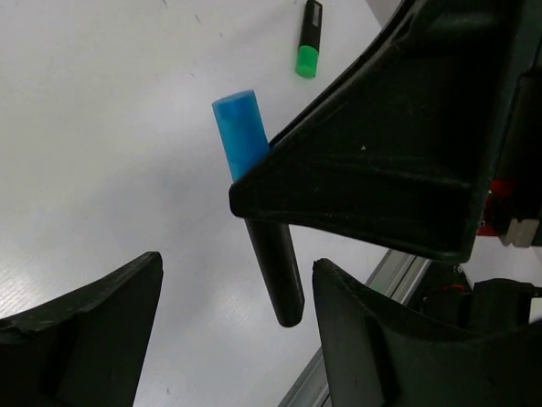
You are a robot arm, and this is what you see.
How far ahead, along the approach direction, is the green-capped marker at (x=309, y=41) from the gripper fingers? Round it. The green-capped marker at (x=309, y=41): 37 cm.
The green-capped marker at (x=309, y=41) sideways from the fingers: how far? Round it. Roughly 8 cm to the right for the green-capped marker at (x=309, y=41).
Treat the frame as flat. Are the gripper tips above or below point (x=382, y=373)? In the frame, the gripper tips are above point (x=382, y=373).
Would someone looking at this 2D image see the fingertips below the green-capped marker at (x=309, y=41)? Yes.
